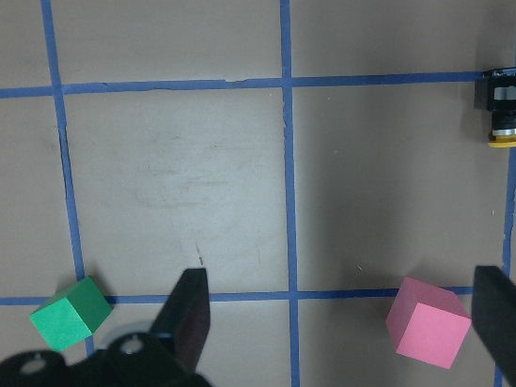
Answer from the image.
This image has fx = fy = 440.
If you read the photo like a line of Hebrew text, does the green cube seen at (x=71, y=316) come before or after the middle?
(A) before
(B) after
(B)
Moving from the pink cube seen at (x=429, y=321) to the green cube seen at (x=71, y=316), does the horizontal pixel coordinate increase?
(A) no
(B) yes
(A)
